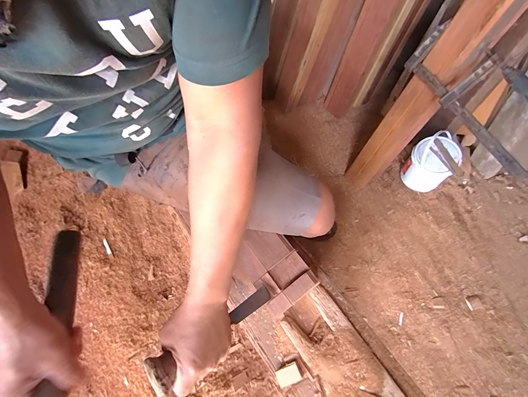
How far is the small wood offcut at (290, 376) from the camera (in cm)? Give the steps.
Endpoints: (276, 380), (299, 370)
Real span ≈ 4.3 cm
Span in the image = √((299 − 276)² + (380 − 370)²) = 25 px
Focal length ≈ 270 px
Depth = focal length × real span / span in the image = 270 × 4.3 / 25 = 46.4 cm
